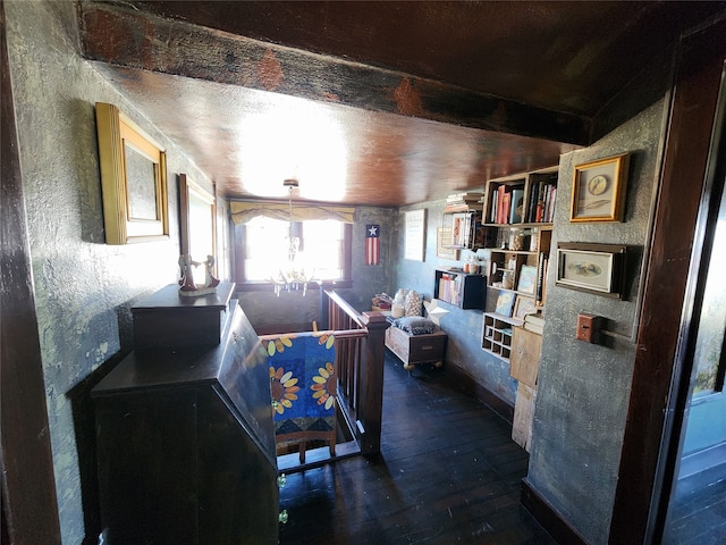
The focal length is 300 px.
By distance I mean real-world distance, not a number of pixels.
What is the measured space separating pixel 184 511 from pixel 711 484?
316cm

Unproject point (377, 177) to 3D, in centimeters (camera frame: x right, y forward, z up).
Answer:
(12, 246, 78)

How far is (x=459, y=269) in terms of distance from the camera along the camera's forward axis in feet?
10.9

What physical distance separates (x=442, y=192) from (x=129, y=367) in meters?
3.06

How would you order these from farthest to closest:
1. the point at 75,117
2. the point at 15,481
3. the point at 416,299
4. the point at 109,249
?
the point at 416,299, the point at 109,249, the point at 75,117, the point at 15,481

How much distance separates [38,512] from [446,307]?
11.3 feet

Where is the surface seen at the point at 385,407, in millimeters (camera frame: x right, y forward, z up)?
(211, 2867, -1283)

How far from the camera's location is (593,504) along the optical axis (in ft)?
4.64

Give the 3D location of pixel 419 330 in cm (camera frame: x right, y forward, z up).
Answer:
(67, 358, -70)

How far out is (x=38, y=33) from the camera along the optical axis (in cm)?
63

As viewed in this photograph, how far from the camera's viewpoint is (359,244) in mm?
4914

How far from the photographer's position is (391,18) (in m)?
0.85

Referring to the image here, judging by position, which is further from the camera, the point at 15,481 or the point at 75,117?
the point at 75,117

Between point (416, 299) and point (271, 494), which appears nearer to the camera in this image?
point (271, 494)

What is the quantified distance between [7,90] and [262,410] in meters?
1.13

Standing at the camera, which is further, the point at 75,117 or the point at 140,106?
the point at 140,106

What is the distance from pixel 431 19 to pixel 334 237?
4.09 m

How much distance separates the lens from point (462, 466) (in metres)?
2.12

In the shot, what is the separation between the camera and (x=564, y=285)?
60.3 inches

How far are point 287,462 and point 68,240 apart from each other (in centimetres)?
194

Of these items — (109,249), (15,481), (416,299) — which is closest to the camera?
(15,481)

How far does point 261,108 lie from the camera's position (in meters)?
1.07

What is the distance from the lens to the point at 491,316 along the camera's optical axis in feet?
9.50
